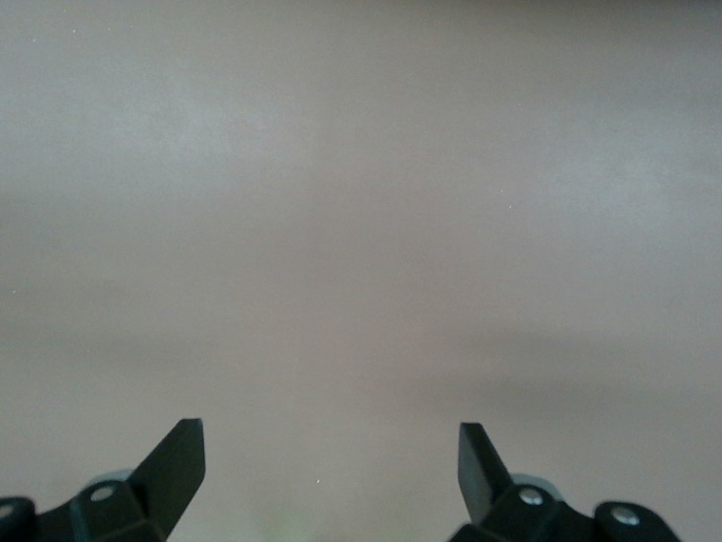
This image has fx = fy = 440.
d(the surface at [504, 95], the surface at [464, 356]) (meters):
0.354
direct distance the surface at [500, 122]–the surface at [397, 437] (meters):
0.459
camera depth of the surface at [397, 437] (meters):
0.632
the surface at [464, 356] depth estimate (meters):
0.613
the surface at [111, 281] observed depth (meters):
0.609
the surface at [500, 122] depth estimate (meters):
0.569
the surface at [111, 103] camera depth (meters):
0.575
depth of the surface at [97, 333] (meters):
0.620
